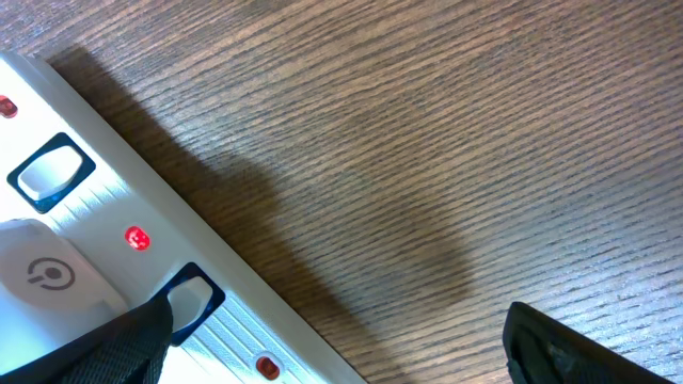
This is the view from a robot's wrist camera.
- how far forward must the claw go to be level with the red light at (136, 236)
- 13 mm forward.
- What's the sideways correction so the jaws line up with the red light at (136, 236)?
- From here, 58 mm to the left.
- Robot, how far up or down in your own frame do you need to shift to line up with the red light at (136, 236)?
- Moving 18 mm up aligns it.
